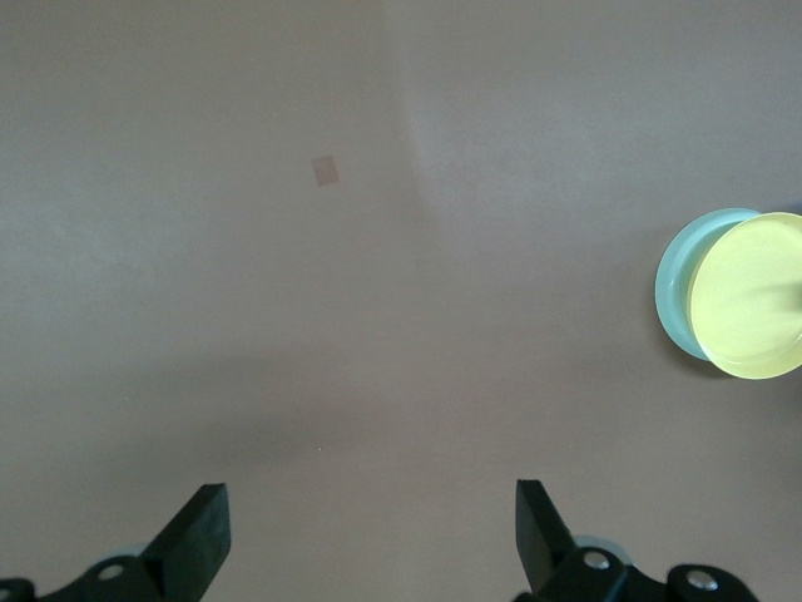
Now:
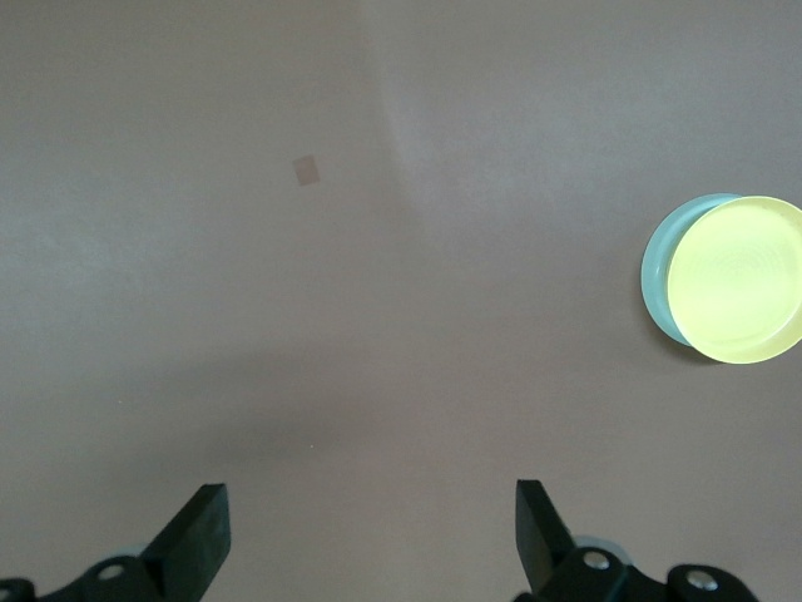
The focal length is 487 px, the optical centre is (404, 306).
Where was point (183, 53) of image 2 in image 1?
[206, 48]
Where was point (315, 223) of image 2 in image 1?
[332, 224]
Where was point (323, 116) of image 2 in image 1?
[345, 116]
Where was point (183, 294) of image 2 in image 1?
[196, 291]
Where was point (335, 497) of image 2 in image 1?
[341, 501]
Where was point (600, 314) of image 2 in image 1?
[614, 324]
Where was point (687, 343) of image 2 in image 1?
[704, 357]
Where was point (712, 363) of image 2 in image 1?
[726, 377]
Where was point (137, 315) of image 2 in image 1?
[147, 311]
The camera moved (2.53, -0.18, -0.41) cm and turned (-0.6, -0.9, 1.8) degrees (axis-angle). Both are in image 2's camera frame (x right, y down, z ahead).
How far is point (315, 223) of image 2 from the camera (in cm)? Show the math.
In image 1: (332, 224)
Lens distortion: small
Corrected for the turn = (332, 224) rotated by (0.6, 0.9, -1.8) degrees = (337, 221)
Parallax in x = 337 - 315 = 22 px
Pixels from centre = 337 - 404 = -67 px
Depth = (focal length × move right - pixels from centre × move ahead) / parallax = (487 × 2.53 - (-67) × (-0.41)) / 22 = (1232.11 - 27.47) / 22 = 1204.64 / 22 = 54.8 cm
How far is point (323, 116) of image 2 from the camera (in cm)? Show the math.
In image 1: (345, 116)
Lens distortion: small
Corrected for the turn = (345, 116) rotated by (0.6, 0.9, -1.8) degrees = (346, 112)
Parallax in x = 346 - 323 = 23 px
Pixels from centre = 346 - 404 = -58 px
Depth = (focal length × move right - pixels from centre × move ahead) / parallax = (487 × 2.53 - (-58) × (-0.41)) / 23 = (1232.11 - 23.78) / 23 = 1208.33 / 23 = 52.5 cm
